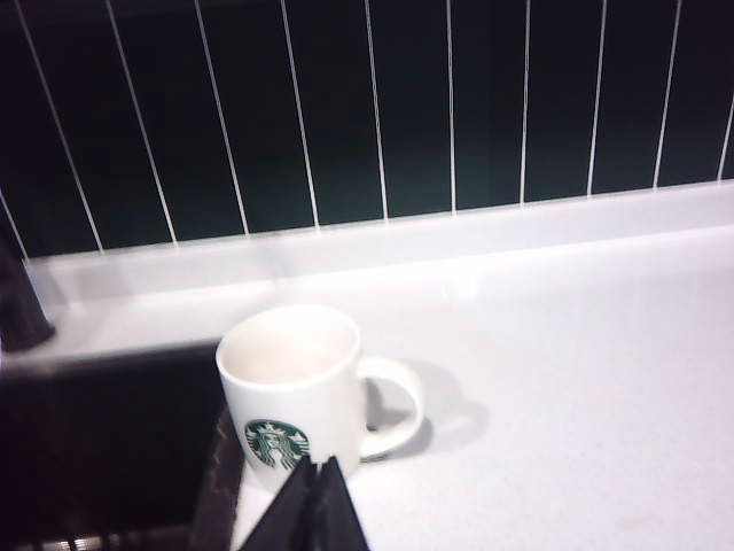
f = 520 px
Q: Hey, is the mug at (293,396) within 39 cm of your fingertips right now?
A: yes
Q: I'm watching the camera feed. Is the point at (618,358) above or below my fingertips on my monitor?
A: above
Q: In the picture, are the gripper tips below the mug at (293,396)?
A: yes
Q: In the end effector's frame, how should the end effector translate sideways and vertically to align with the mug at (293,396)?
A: 3.8 cm to the left, 12.3 cm down
